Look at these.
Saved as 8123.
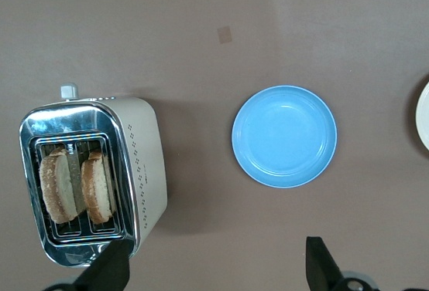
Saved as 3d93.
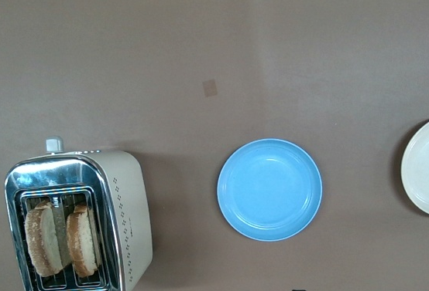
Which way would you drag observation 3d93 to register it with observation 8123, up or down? Up
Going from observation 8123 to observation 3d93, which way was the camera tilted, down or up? Up
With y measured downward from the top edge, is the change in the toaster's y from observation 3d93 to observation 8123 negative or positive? Negative
